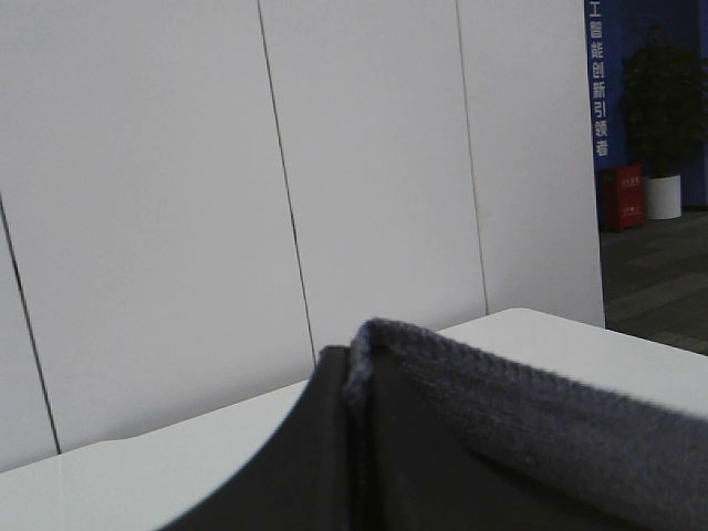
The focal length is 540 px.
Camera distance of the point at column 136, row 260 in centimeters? Approx. 83.8cm
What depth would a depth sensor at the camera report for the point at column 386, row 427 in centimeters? Approx. 8.3cm
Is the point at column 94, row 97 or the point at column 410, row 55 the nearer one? The point at column 94, row 97
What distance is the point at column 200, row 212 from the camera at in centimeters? Approx. 87.3cm
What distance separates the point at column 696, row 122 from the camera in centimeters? Approx. 515.4cm
